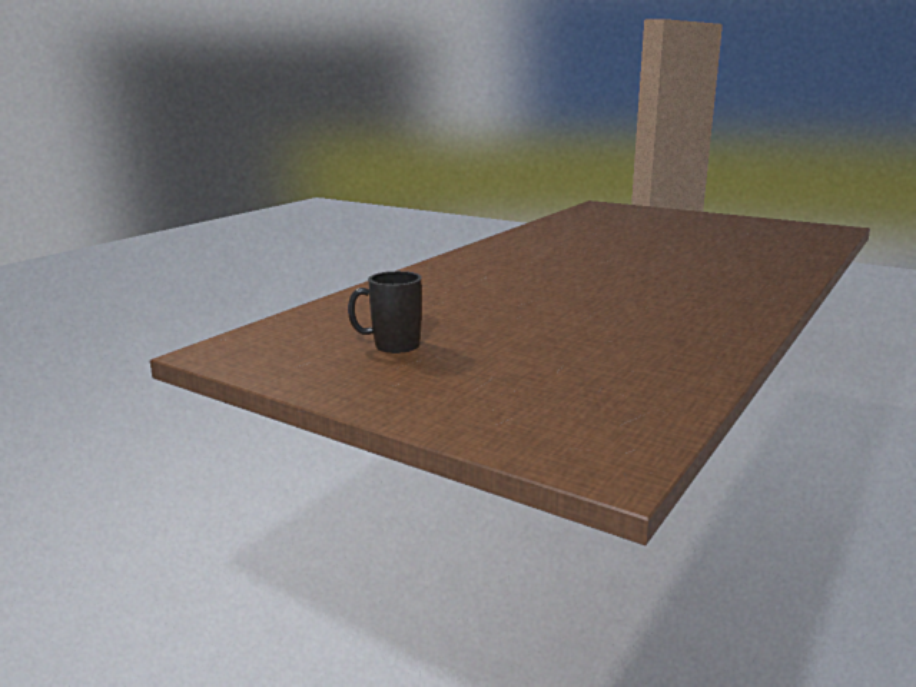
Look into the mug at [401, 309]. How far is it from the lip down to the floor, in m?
0.094

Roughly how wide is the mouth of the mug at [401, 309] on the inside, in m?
0.065

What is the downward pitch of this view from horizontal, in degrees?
21

